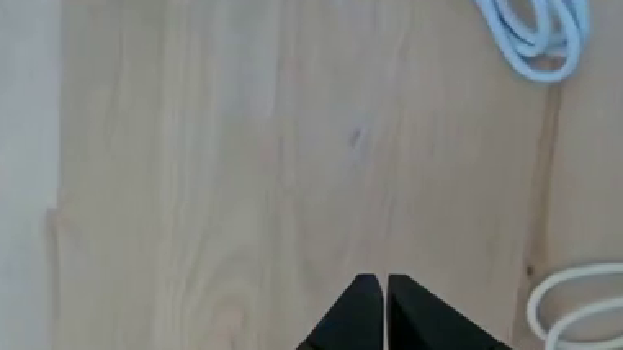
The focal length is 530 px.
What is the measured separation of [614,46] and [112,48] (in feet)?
0.598

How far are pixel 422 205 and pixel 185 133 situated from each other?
9.5 centimetres

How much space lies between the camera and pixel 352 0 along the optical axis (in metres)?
0.187

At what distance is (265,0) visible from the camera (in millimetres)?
196

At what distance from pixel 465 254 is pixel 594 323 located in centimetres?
4.8

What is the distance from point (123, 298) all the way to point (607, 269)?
0.610 feet

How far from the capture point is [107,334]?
0.227m

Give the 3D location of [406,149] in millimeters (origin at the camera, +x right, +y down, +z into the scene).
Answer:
(33, -9, 186)

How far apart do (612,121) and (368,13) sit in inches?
3.47

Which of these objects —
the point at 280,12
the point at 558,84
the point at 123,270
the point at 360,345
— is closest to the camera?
the point at 360,345

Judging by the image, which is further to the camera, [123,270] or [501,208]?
[123,270]

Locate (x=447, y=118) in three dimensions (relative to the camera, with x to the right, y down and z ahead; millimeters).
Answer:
(47, -19, 181)

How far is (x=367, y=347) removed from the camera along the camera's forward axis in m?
0.072

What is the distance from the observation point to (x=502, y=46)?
0.559 feet

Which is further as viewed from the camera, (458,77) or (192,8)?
(192,8)

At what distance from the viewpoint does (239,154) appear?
0.667 feet

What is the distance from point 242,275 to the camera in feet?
0.678

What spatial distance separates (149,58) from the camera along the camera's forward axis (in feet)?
0.692

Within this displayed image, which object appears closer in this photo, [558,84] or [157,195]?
[558,84]

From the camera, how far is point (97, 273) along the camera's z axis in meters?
0.225

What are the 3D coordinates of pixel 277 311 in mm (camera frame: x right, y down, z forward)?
(-13, 53, 204)

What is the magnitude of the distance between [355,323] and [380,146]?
0.375ft

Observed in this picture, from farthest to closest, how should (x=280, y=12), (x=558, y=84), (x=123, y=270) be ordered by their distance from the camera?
(x=123, y=270) → (x=280, y=12) → (x=558, y=84)
